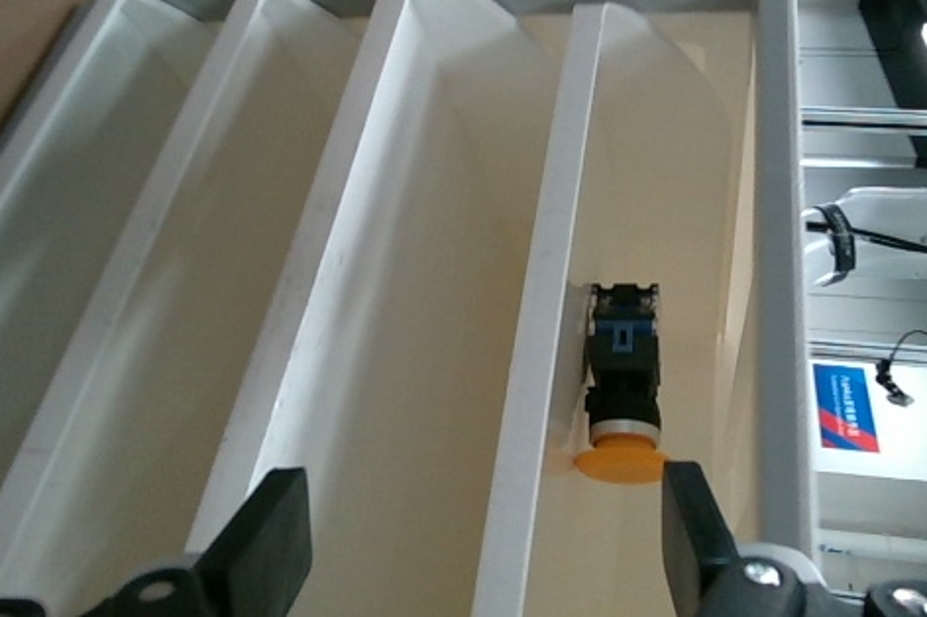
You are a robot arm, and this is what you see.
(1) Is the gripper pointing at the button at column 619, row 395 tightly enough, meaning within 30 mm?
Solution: nope
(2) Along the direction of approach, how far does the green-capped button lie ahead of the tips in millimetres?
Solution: not in the image
